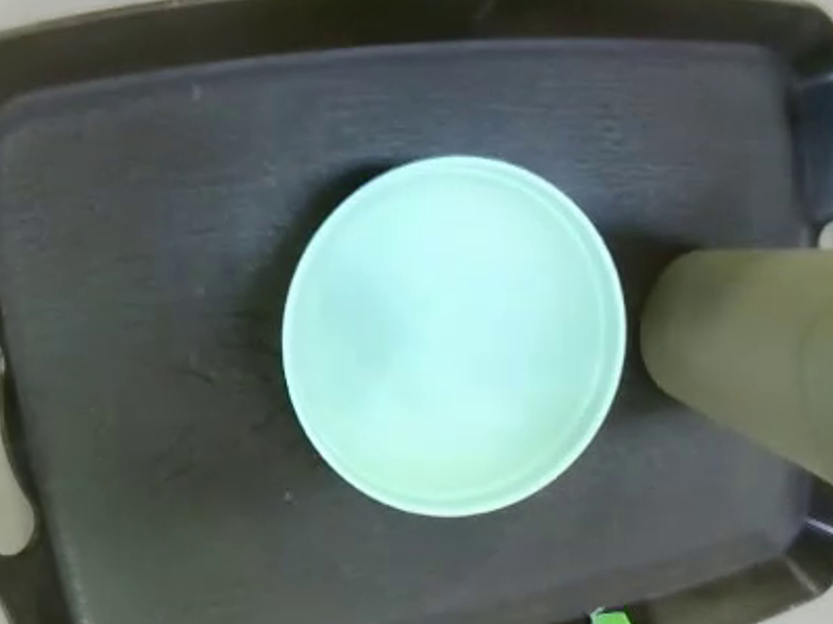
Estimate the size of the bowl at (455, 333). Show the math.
Actual span ≈ 12.7 cm
Edge pixels: (454, 156), (454, 516)
Span in the image = 516 − 156 = 360 px
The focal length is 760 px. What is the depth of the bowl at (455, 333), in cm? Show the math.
Depth = focal length × actual span / span in the image = 760 × 12.7 / 360 = 26.8 cm
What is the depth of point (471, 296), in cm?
26.8
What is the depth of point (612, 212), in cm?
30.4
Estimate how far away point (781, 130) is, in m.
0.32
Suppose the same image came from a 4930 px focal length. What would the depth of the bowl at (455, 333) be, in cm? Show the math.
Depth = focal length × actual span / span in the image = 4930 × 12.7 / 360 = 173.9 cm
